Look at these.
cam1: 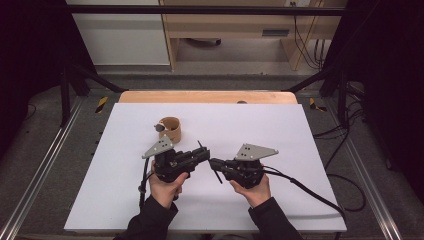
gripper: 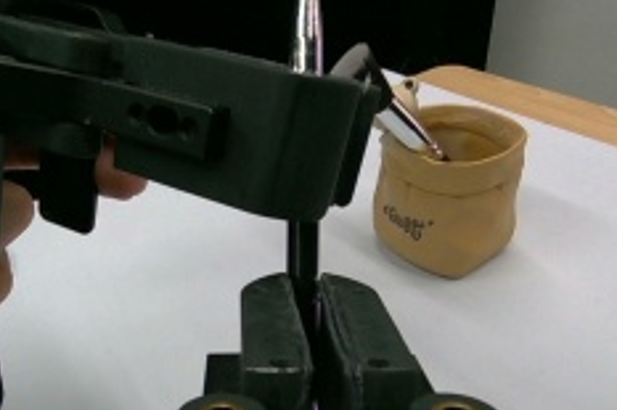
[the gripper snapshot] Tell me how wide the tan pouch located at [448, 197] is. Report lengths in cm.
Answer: approximately 7.8 cm
